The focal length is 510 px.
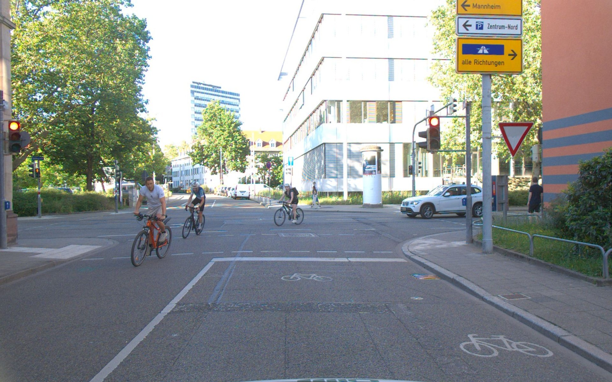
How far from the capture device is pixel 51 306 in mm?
7324

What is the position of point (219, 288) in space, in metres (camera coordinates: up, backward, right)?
(-1.48, -7.99, -1.42)

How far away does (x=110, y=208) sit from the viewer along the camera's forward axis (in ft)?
123

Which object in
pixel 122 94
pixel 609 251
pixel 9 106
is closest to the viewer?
pixel 609 251

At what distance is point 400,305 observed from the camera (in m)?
7.02

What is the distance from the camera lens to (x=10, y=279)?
30.8ft

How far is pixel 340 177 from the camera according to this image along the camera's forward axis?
47339 mm

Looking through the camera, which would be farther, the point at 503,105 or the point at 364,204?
the point at 503,105

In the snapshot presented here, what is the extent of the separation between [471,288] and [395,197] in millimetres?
32587

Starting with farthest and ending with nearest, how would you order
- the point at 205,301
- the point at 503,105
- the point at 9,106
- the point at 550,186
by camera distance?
the point at 503,105
the point at 550,186
the point at 9,106
the point at 205,301

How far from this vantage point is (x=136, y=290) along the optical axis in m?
8.07

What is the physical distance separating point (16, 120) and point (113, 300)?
8524 mm

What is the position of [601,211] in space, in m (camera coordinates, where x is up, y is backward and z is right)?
(-0.39, -8.88, 5.01)

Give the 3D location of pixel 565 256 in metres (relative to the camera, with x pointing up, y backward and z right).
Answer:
(-1.18, -9.26, 4.57)

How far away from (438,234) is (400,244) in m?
3.08

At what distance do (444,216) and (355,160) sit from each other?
2265 cm

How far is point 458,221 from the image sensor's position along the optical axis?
2202cm

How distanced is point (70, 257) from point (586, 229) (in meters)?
11.4

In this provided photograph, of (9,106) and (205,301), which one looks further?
(9,106)

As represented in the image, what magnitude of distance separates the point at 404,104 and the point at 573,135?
108ft

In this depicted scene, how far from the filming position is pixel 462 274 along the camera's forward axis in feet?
29.9

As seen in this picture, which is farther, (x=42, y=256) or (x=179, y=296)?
(x=42, y=256)

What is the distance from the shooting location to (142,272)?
9.93 meters
